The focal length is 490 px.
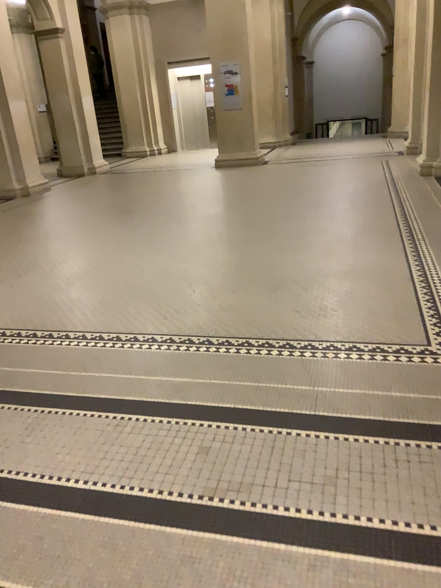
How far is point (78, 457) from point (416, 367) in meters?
1.69

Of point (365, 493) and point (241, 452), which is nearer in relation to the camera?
point (365, 493)

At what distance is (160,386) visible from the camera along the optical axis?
8.51 feet

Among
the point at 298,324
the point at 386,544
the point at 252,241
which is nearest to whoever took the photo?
the point at 386,544

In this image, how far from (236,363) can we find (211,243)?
242 cm

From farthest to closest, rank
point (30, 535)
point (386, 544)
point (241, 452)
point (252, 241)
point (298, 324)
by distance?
point (252, 241) > point (298, 324) > point (241, 452) > point (30, 535) > point (386, 544)

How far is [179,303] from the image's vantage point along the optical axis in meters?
3.62

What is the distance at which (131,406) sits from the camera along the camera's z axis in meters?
2.44

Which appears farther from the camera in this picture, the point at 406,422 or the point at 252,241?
the point at 252,241

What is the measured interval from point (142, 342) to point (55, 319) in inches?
33.8

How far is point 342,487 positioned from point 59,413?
141 cm

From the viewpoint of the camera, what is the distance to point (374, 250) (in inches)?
170

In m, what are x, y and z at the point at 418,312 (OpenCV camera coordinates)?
(1.26, 0.16, 3.09)

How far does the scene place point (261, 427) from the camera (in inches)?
85.4

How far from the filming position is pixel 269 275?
3.99m

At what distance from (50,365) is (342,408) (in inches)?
67.6

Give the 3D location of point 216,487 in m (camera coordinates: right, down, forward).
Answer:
(-0.01, 0.76, 1.87)

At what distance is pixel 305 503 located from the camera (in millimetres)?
1755

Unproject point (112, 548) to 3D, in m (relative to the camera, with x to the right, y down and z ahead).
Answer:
(-0.36, 0.88, 1.64)

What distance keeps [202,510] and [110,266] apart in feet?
10.3

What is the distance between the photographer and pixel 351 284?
143 inches

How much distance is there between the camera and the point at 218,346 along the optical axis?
2.94 m
